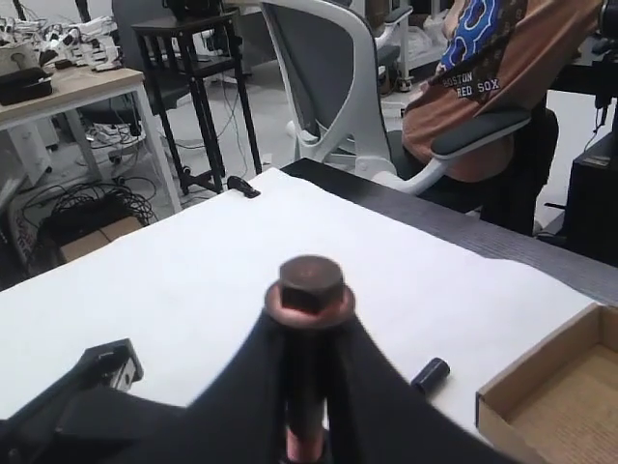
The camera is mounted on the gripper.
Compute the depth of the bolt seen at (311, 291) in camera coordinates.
It's roughly 102 mm from the lens.

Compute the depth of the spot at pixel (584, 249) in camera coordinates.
It's roughly 1547 mm from the lens.

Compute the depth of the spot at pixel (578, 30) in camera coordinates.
It's roughly 970 mm from the lens.

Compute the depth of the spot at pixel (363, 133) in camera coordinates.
It's roughly 1149 mm from the lens.

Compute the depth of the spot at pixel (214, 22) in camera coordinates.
It's roughly 1915 mm from the lens.

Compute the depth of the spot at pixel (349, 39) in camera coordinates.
It's roughly 979 mm from the lens.

